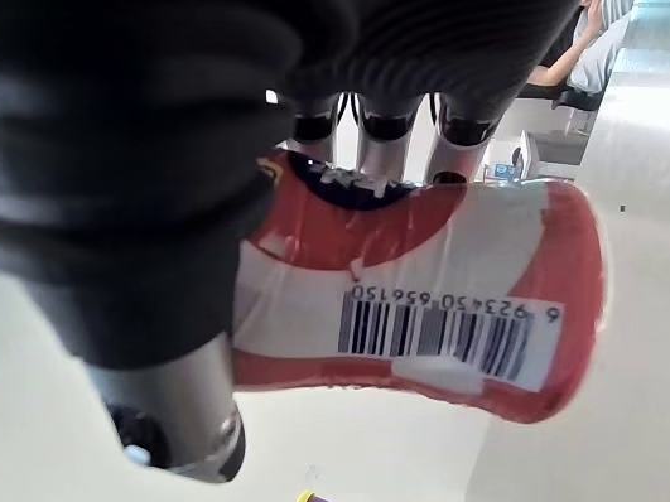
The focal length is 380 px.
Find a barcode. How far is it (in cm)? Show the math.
Location: (427, 323)
Edges: (341, 324), (524, 348)
Apparent size = sqrt((524 - 341)^2 + (348 - 324)^2) = 185 px
True size ≈ 4.2 cm
Distance = focal length * true size / apparent size = 380 * 4.2 / 185 = 8.6 cm
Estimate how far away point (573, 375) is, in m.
0.083
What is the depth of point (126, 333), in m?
0.064
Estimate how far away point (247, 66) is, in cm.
5.1
